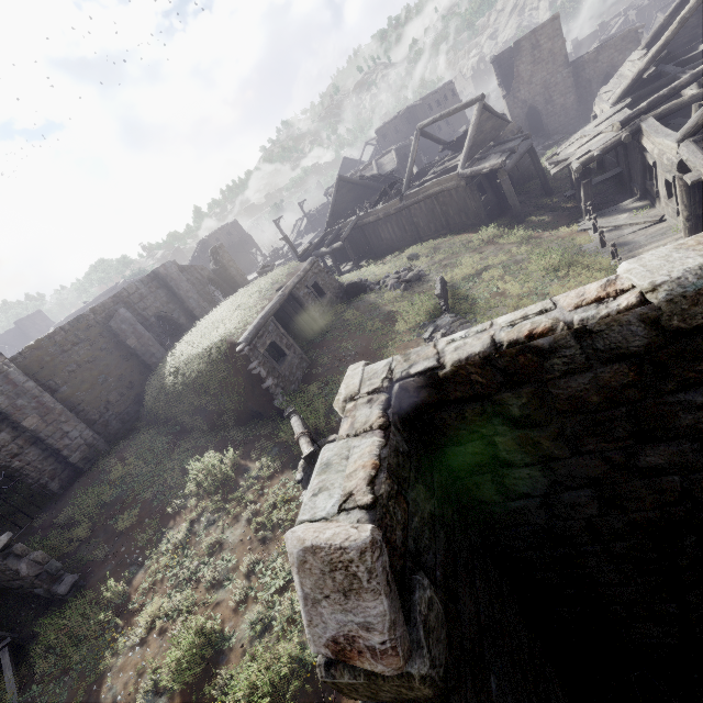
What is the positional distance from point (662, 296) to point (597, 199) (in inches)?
902

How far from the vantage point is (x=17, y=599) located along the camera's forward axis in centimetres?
954

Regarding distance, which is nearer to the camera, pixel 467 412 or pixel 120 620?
pixel 467 412

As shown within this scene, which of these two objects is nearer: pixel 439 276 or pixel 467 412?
pixel 467 412

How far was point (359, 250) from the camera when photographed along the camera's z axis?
2966cm

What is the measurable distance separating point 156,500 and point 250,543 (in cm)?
424

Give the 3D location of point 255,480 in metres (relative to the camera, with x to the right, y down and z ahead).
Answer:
(-2.80, 3.76, 10.24)

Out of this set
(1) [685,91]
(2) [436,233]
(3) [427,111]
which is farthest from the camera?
(3) [427,111]

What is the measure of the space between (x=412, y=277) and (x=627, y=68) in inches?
645

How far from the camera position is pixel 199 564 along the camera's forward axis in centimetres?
859

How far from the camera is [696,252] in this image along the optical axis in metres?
2.03

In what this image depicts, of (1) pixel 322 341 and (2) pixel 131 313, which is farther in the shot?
(2) pixel 131 313

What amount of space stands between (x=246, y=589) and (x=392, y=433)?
24.4 ft

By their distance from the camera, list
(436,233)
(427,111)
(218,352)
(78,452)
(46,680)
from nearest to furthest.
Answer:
(46,680)
(218,352)
(78,452)
(436,233)
(427,111)

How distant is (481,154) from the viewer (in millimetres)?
21875

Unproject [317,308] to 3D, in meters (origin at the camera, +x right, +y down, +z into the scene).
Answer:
(-1.61, -2.09, 16.91)

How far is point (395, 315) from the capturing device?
1530cm

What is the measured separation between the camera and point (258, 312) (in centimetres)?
1388

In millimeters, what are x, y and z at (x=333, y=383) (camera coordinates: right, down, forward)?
(-663, 1185, 12852)

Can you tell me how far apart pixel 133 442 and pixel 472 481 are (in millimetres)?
14750

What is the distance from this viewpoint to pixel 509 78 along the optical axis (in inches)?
1577

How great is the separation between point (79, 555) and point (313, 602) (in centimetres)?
1209

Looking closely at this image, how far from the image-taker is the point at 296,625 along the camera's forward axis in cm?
657
